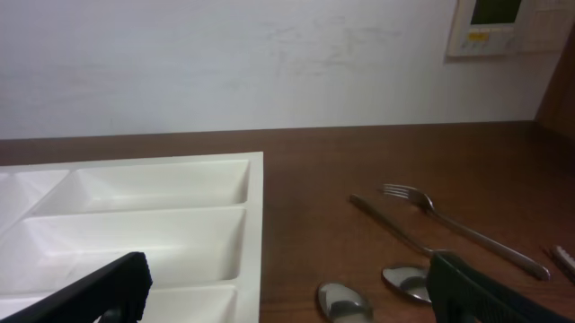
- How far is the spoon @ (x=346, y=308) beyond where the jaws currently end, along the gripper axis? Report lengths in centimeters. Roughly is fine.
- 11 cm
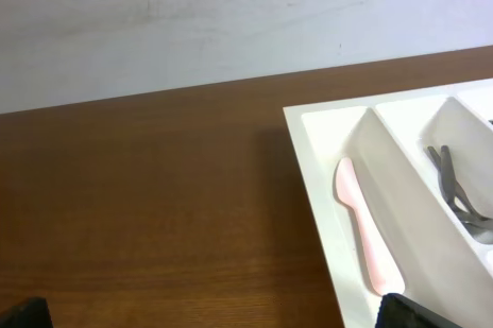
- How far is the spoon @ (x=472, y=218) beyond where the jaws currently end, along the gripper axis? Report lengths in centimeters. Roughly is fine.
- 18 cm
